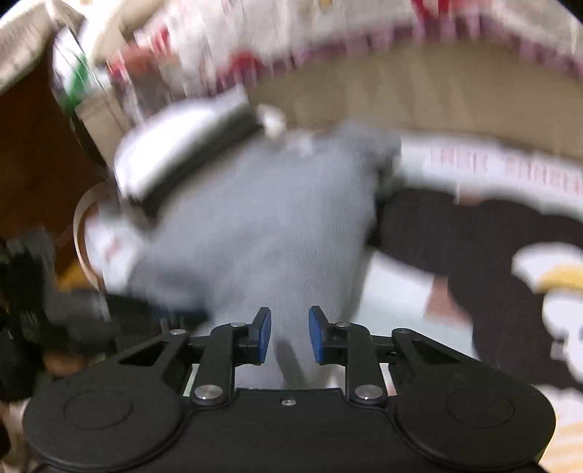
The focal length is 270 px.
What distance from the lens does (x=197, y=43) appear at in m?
0.60

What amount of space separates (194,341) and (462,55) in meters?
0.52

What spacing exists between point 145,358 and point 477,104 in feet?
1.78

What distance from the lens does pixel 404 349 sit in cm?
7.6

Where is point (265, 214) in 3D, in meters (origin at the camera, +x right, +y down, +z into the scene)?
(-0.021, -0.035, 0.267)

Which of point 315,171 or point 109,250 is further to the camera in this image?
point 109,250

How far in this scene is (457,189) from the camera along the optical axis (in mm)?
306

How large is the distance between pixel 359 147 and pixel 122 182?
431 mm

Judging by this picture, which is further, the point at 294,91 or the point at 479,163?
the point at 294,91

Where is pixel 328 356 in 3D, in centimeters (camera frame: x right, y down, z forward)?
(1.5, 3.9, 9.2)

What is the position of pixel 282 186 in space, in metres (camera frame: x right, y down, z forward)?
(-0.004, -0.068, 0.287)

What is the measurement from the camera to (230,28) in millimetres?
503

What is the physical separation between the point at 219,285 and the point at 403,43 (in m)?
0.49

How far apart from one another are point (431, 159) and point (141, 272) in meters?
0.46

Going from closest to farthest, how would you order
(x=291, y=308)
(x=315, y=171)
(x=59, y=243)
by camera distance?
(x=291, y=308)
(x=315, y=171)
(x=59, y=243)

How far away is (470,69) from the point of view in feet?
0.97

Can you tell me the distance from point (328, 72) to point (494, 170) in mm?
380

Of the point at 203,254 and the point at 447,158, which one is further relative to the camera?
the point at 447,158

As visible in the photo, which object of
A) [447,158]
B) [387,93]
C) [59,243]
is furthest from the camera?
[59,243]

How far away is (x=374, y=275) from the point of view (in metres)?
0.26

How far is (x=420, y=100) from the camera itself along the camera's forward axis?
0.41m

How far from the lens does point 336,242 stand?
0.24 metres

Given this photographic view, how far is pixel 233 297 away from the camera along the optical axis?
0.822 ft
